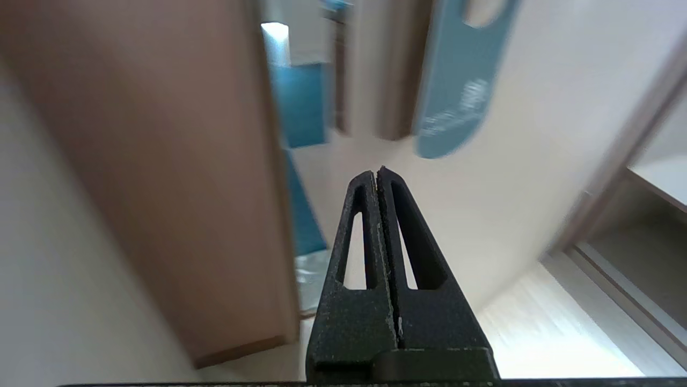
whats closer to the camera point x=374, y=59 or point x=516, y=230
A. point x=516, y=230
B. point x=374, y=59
B
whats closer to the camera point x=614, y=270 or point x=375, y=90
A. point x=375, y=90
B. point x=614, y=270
A
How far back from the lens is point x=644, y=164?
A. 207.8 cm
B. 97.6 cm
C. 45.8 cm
B
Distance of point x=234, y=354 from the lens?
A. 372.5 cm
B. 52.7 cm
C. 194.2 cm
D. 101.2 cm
D
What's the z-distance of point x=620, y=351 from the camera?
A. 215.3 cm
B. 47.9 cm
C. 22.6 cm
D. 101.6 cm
D
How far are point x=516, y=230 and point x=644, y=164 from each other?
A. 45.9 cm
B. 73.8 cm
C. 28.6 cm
A
